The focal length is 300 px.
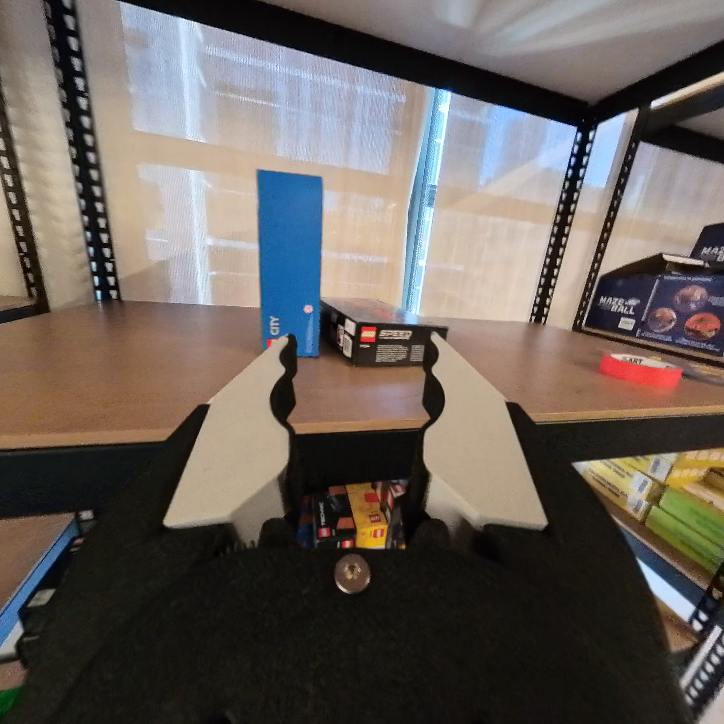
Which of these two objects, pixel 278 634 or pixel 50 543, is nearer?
pixel 278 634

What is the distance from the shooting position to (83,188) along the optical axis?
0.616 meters

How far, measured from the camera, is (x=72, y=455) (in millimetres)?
207

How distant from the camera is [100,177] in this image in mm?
624

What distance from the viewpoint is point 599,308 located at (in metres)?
0.984

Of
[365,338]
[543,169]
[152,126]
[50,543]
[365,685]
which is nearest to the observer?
[365,685]

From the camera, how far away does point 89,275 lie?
2.201 feet

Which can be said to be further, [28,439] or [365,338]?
[365,338]

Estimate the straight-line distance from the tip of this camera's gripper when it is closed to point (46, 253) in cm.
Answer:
85.0

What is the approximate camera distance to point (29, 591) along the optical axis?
478 mm

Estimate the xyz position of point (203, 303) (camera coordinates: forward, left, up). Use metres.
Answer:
(0.750, 0.392, 0.145)

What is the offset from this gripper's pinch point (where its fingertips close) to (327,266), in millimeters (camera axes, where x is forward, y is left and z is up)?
(643, 91, 236)

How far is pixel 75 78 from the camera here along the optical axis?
1.862 feet

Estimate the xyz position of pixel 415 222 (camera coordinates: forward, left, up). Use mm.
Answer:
(816, -144, 374)

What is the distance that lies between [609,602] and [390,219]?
854 mm

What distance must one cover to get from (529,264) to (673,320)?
0.383m

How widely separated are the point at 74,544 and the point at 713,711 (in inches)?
71.93

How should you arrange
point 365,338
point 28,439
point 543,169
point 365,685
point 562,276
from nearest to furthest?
point 365,685 < point 28,439 < point 365,338 < point 543,169 < point 562,276

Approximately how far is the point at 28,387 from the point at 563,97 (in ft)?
3.949

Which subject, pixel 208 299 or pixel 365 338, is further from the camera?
pixel 208 299

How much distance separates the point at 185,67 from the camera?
0.606m

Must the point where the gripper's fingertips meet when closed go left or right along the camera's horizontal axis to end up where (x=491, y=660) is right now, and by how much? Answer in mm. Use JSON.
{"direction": "right", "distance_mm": 18}

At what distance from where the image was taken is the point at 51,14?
529mm

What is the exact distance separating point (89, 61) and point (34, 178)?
0.244m

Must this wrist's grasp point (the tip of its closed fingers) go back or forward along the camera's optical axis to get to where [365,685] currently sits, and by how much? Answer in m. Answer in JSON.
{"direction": "back", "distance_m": 0.113}

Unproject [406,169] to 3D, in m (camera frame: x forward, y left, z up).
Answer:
(0.768, -0.113, 0.488)

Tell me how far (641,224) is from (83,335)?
1459 mm
